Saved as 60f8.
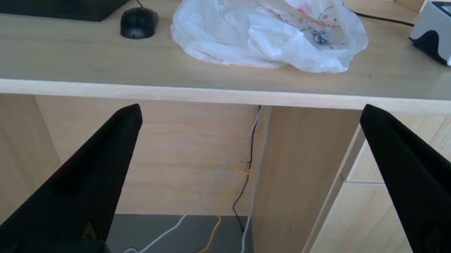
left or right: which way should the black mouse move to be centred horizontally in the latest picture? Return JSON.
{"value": "right"}

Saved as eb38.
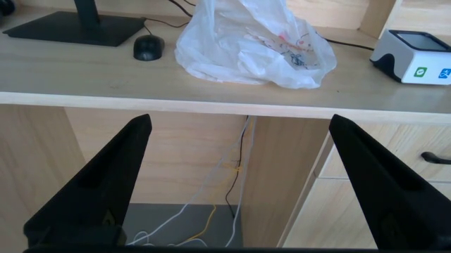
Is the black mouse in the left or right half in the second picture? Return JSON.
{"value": "left"}

